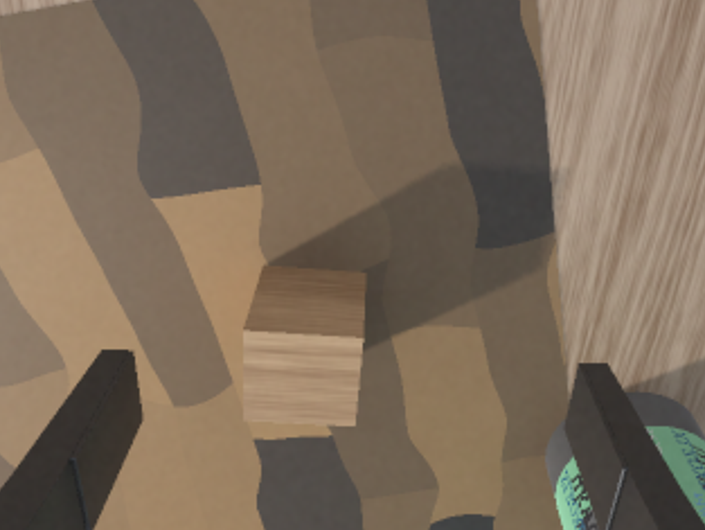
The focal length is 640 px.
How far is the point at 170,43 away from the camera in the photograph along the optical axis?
0.520 feet

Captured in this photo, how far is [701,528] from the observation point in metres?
0.090

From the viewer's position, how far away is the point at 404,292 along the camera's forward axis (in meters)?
0.196

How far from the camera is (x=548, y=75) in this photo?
0.518 feet

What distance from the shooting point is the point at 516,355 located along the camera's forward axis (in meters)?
0.207

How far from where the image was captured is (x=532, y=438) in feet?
0.742

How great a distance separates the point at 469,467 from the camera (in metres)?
0.235
